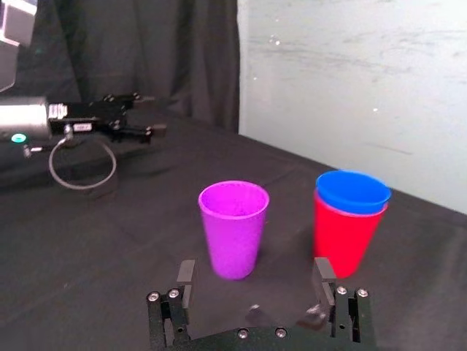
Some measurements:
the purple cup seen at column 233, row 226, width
About 5.5 centimetres, judging by the image.

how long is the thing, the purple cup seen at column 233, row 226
My estimate is 9.5 centimetres.

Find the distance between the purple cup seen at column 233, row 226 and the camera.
I'd estimate 24.1 centimetres.

